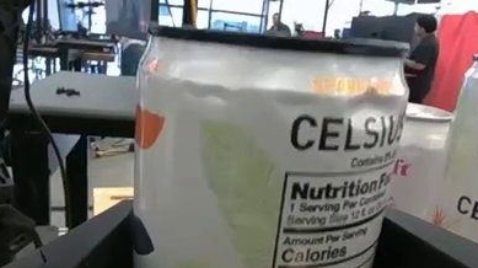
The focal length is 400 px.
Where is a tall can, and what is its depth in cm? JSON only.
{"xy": [273, 111], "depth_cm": 6.1}
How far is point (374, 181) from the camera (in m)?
0.072
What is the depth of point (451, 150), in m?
0.165
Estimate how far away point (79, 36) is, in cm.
355.9
